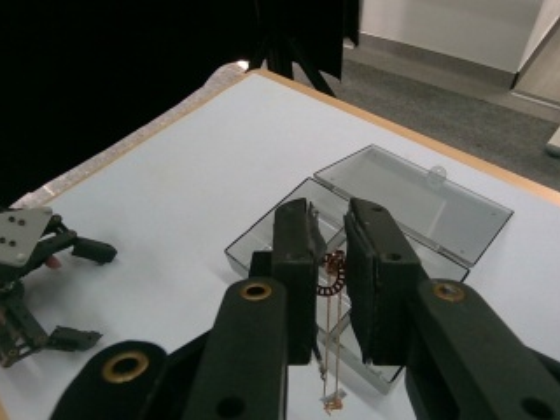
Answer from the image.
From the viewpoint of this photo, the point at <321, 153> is 501mm away.
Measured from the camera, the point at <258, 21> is 1533mm away.
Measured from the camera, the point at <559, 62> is 1705mm away.
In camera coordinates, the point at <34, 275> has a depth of 422mm.
